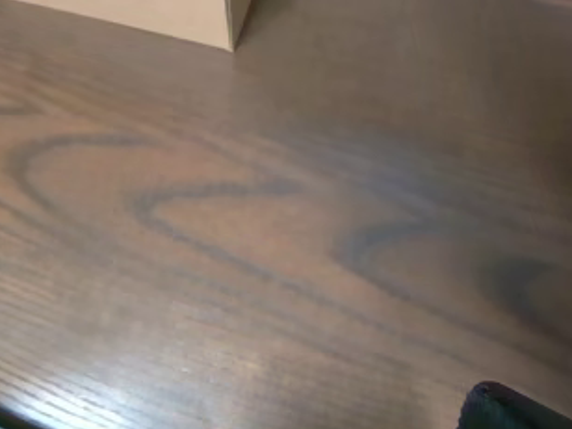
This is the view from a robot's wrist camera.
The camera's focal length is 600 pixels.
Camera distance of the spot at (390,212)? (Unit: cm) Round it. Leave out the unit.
41

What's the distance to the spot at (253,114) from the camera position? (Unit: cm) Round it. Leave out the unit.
42

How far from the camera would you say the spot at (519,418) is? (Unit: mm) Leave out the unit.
87

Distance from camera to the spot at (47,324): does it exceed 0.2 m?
yes

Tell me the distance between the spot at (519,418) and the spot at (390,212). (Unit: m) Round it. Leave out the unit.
0.32

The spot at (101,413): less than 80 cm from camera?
yes

